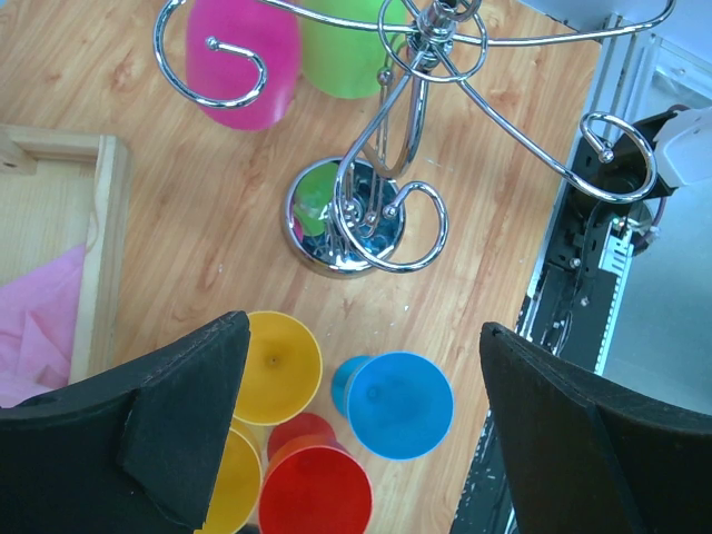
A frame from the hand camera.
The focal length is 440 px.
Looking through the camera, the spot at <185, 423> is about 10 cm away.
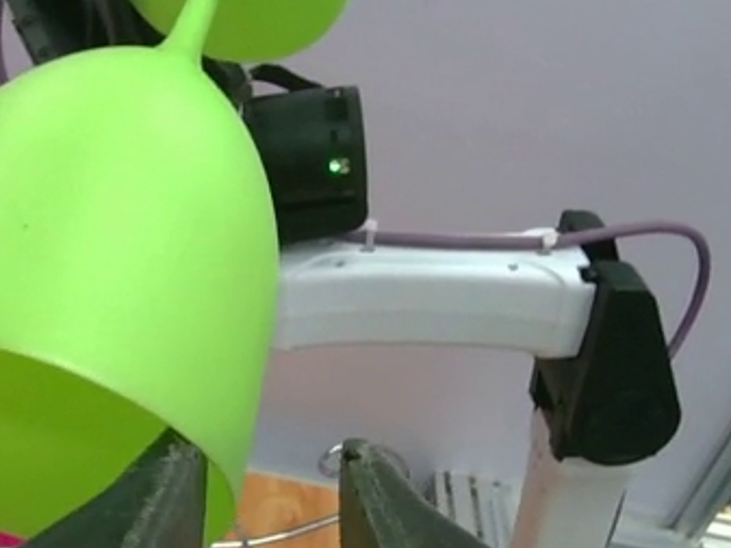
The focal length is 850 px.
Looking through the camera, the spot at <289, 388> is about 92 cm away.
